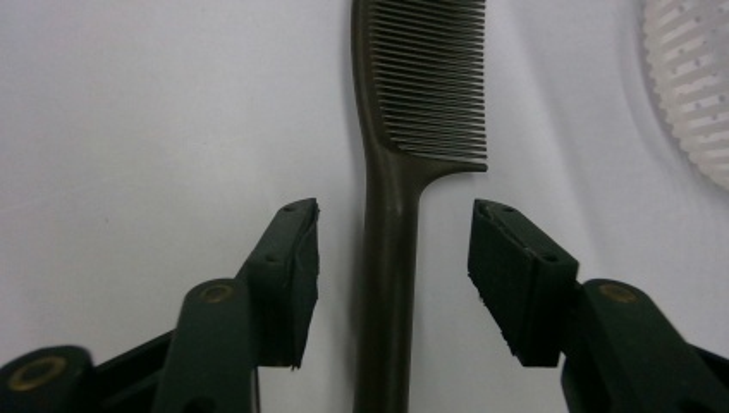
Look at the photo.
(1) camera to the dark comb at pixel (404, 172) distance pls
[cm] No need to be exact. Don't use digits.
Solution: Thirteen centimetres.
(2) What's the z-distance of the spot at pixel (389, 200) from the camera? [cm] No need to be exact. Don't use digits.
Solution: Thirteen centimetres.
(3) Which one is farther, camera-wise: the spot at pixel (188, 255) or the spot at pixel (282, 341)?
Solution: The spot at pixel (188, 255).
